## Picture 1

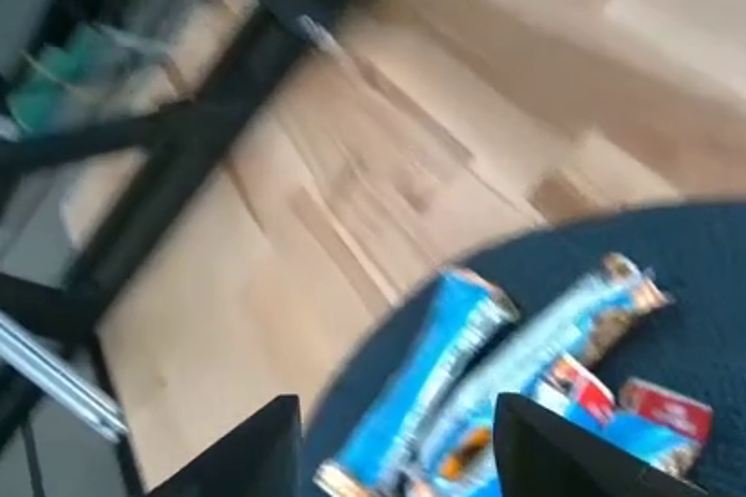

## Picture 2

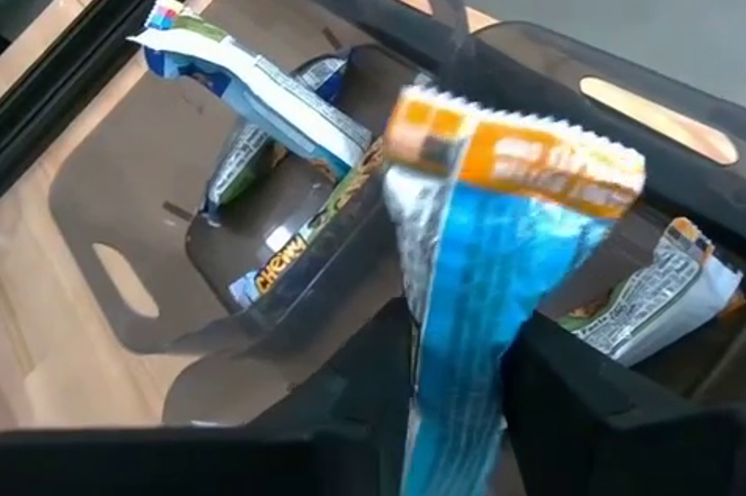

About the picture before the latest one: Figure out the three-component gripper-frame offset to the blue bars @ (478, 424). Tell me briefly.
Shift 4.6 cm to the right, 7.2 cm down and 11.9 cm forward.
